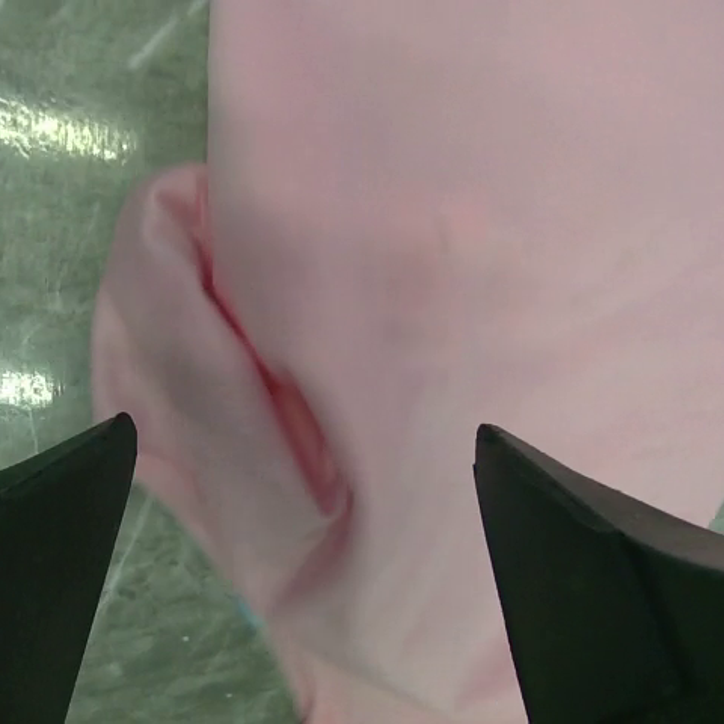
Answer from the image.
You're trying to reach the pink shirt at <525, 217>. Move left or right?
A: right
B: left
A
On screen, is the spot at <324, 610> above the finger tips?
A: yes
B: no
B
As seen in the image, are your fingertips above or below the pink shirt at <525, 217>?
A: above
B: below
B
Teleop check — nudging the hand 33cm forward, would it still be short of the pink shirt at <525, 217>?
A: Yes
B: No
B
